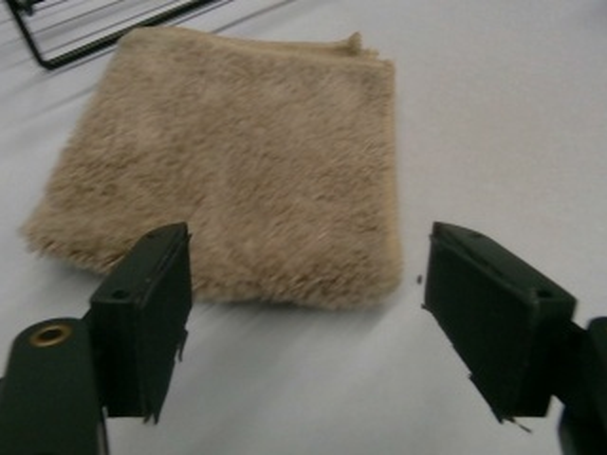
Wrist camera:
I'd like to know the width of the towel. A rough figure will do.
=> Roughly 13 cm.
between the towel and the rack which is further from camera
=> The rack.
